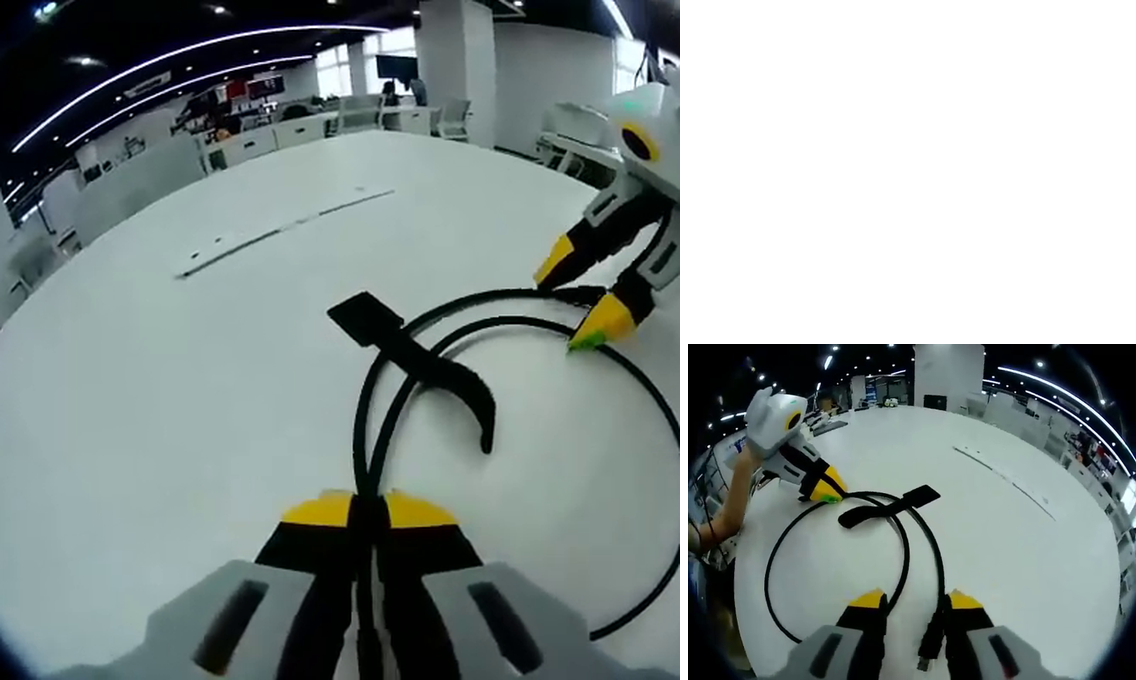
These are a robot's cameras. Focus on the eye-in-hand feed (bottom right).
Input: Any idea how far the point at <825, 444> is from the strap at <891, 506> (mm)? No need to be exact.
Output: 443
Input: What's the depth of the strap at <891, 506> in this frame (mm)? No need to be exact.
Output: 189
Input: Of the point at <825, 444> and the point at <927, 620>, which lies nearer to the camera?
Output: point at <927, 620>
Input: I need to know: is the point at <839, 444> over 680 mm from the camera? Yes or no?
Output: No
